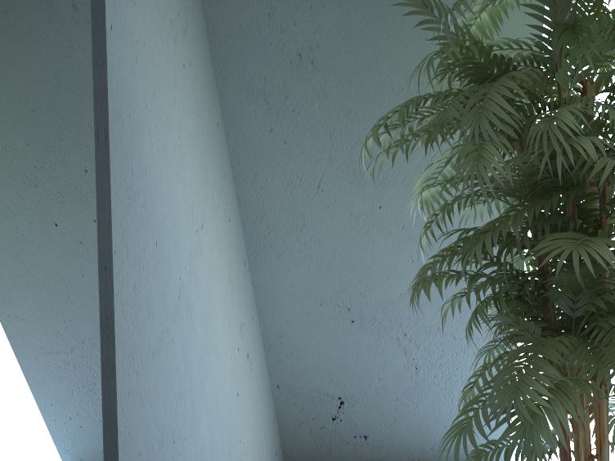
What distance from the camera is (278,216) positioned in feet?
9.37

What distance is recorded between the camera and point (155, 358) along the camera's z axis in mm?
1784

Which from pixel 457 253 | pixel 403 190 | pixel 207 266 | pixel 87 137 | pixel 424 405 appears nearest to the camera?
pixel 87 137

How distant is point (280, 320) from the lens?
3.15m

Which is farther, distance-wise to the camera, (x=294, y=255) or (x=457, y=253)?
(x=294, y=255)

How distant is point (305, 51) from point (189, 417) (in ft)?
4.14

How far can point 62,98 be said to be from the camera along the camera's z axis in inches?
54.6

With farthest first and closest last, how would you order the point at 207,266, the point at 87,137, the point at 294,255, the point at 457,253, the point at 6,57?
1. the point at 294,255
2. the point at 207,266
3. the point at 457,253
4. the point at 87,137
5. the point at 6,57

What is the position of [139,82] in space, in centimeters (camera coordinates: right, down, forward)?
(-40, -36, 177)

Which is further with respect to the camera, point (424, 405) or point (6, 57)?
point (424, 405)

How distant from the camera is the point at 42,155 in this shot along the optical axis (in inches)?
51.0

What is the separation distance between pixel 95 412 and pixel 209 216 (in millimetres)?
1025

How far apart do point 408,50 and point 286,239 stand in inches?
35.3

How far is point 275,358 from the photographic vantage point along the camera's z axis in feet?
10.7

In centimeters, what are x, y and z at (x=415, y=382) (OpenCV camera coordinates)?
(49, 70, 330)

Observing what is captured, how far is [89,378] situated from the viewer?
1436 millimetres

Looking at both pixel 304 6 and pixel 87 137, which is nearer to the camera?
pixel 87 137

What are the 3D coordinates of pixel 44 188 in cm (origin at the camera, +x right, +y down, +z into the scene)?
(-46, -7, 129)

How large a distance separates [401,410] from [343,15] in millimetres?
1886

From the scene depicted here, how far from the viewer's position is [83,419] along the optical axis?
4.59ft

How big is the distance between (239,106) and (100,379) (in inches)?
53.7

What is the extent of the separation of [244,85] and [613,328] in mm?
1512

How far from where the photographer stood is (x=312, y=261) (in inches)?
117
